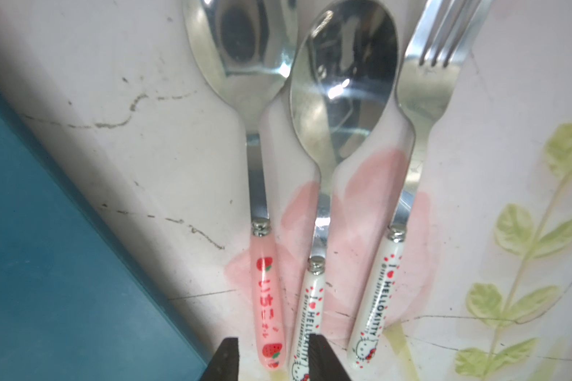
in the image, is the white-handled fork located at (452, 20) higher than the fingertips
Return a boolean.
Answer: true
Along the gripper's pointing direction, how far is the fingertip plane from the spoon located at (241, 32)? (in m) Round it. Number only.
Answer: 0.03
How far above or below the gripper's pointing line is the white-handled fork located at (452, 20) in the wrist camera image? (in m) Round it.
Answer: up by 0.11
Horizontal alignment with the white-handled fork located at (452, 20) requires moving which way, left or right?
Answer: right
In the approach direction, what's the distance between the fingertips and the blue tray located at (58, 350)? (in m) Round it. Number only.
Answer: 0.02
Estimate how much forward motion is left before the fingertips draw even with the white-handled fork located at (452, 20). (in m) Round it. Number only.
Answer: 0.05
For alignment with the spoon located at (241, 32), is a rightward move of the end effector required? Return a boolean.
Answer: false
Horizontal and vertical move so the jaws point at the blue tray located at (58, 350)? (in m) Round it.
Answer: left by 0.11, down by 0.03
